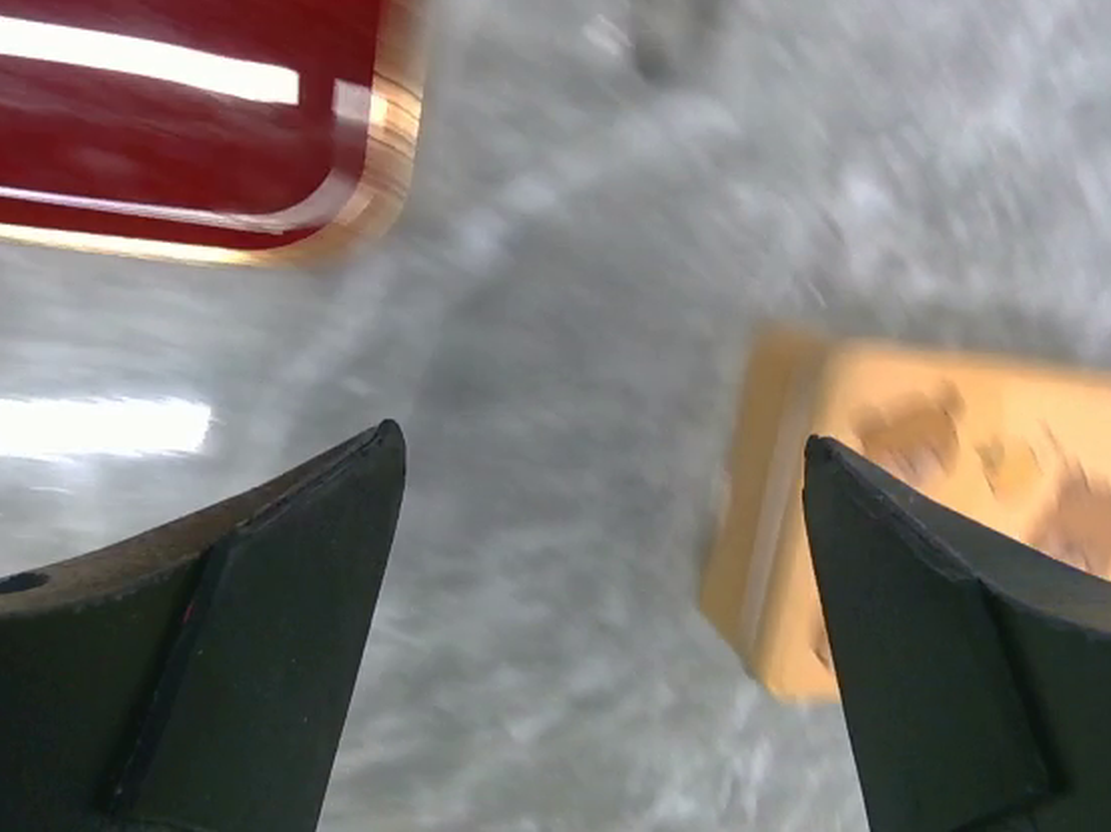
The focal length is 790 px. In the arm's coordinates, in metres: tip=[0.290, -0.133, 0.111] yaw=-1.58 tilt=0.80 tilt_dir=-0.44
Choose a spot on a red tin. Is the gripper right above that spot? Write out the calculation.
Red tin: at (177, 51)
Spot straight below the gripper: (486, 360)
Gap right in the image ≈ -0.077 m
Gap up in the image ≈ 0.083 m
Image right, in the arm's axes = (cos(yaw), sin(yaw)) = (cos(-1.58), sin(-1.58)) = (-0.009, -1.000)
Image up, in the arm's axes = (-sin(yaw), cos(yaw)) = (1.000, -0.009)
Move = gap right × image right + gap up × image up = -0.077 × (-0.009, -1.000) + 0.083 × (1.000, -0.009) = (0.084, 0.076) m
Goal = tip + move = (0.290, -0.133) + (0.084, 0.076) = (0.374, -0.057) m
Length of the move = √(0.084² + 0.076²) = 0.113 m
Lined up (within 0.02 m)? 0.113 ≥ 0.02, so no
